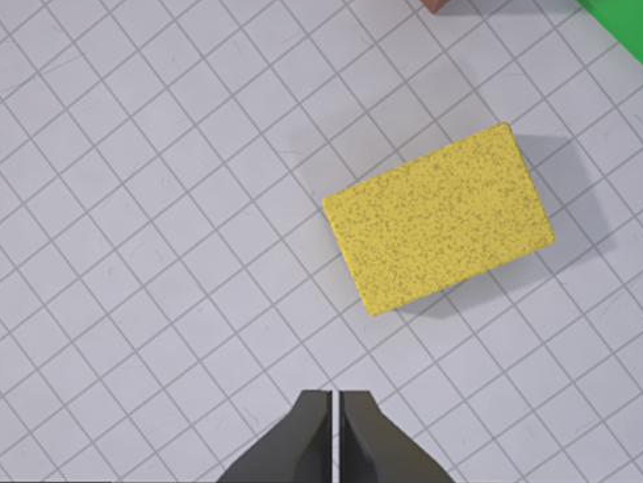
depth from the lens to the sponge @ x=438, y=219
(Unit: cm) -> Roughly 24.6 cm
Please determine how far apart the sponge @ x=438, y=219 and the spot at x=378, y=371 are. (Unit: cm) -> Roughly 10.7 cm
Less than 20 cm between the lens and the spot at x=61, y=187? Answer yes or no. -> No
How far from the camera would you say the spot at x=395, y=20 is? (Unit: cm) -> Roughly 27.5 cm
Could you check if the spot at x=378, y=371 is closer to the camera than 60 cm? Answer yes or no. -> Yes
